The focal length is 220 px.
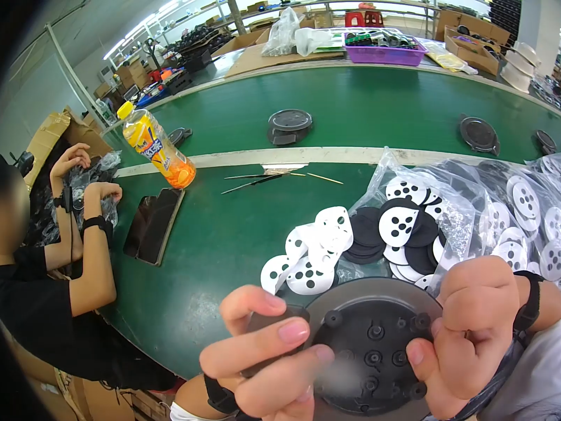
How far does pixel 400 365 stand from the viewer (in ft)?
0.237

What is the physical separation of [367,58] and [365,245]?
561mm

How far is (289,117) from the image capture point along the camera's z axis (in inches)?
16.72

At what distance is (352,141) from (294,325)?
0.640 m

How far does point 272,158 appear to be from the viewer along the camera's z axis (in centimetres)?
39.5

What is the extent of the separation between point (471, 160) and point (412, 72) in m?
0.480

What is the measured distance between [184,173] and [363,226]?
0.346m

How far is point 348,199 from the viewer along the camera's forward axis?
308 mm

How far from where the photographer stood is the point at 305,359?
0.256 ft

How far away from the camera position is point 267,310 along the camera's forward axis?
0.092 meters

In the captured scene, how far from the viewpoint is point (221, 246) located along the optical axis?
1.073ft

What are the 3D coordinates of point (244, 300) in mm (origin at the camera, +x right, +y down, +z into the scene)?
(-17, 41, 93)

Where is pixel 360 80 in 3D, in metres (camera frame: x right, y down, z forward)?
(0.262, -0.446, 0.607)

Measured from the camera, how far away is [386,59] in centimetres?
46.5

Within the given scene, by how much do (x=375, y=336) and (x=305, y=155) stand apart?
0.330 meters

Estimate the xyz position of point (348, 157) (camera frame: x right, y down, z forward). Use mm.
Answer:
(115, -90, 348)

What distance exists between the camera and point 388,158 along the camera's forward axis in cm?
25.2

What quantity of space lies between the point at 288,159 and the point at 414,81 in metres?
0.538
